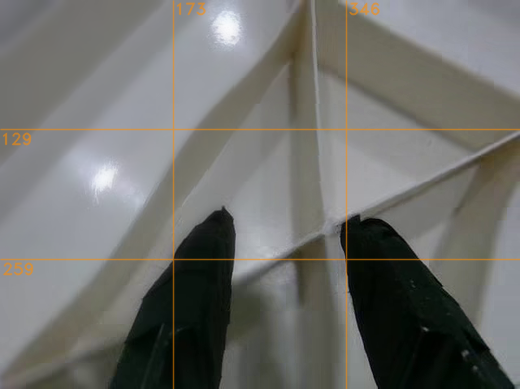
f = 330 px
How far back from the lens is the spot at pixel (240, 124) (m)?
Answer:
0.187 m.
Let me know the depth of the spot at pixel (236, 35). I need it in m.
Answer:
0.196 m.
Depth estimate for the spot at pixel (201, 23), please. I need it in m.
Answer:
0.204 m.
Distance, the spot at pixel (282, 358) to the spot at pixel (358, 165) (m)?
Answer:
0.104 m.
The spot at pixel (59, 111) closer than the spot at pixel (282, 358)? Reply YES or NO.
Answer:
NO.
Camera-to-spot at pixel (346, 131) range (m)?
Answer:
0.187 m.
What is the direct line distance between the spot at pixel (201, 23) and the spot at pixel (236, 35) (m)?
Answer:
0.027 m.
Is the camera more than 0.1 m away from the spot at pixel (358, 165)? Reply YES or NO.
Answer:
YES.
